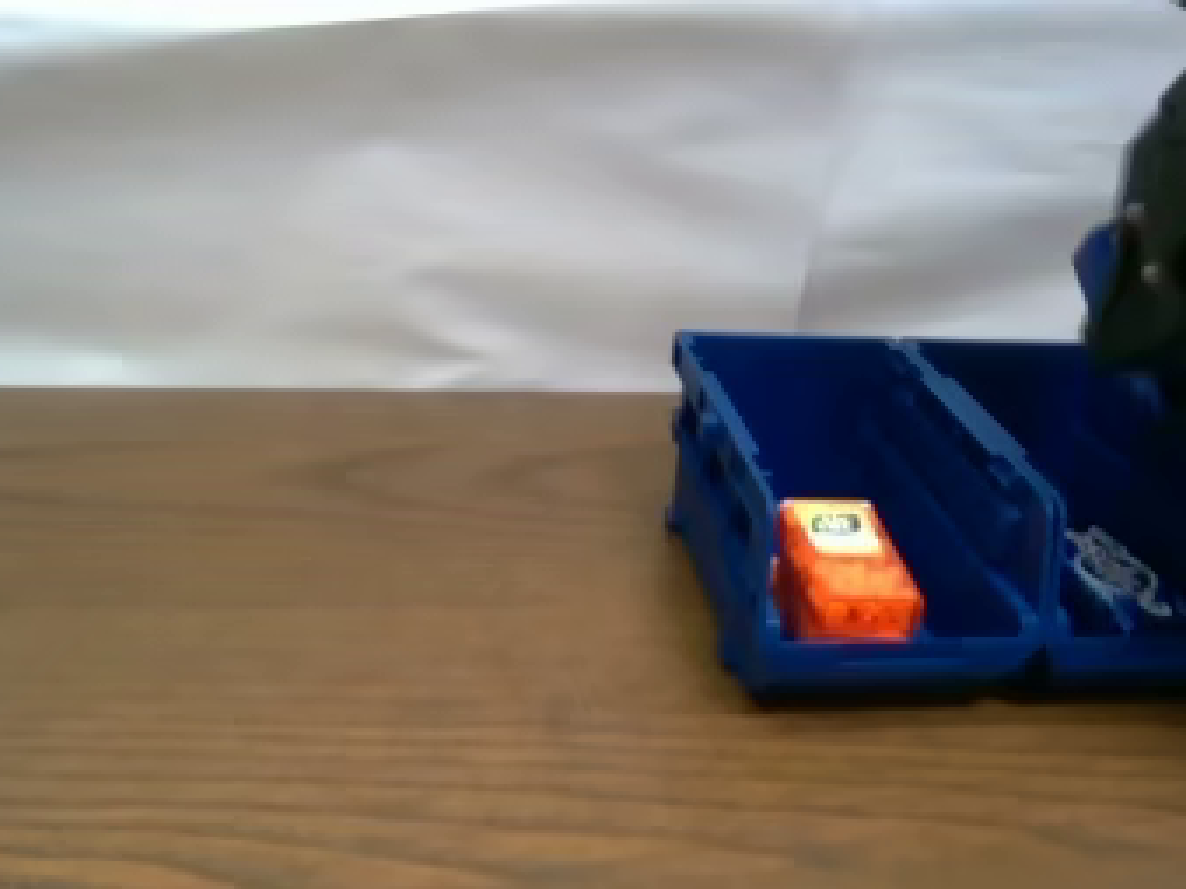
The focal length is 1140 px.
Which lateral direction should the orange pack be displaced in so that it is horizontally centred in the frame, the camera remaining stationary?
left

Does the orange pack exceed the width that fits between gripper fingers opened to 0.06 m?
no

